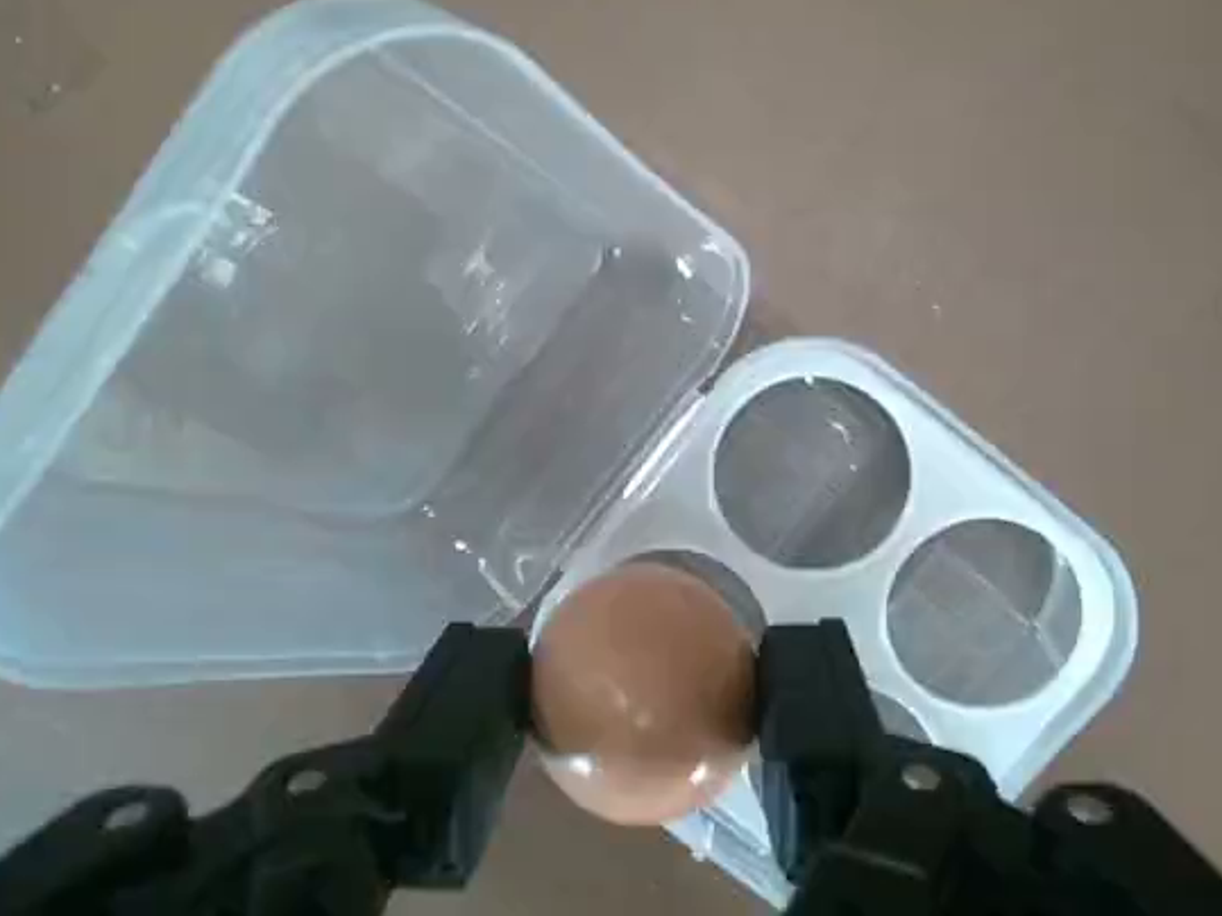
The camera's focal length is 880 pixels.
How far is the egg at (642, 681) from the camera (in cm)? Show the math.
True size ≈ 3.9 cm
Endpoints: (642, 563), (642, 826)
Size in the image = 826 - 563 = 263 px
Distance from the camera = focal length * true size / size in the image = 880 * 3.9 / 263 = 13.0 cm
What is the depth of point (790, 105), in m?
0.20
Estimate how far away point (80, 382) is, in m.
0.10
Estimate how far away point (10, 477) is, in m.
0.10
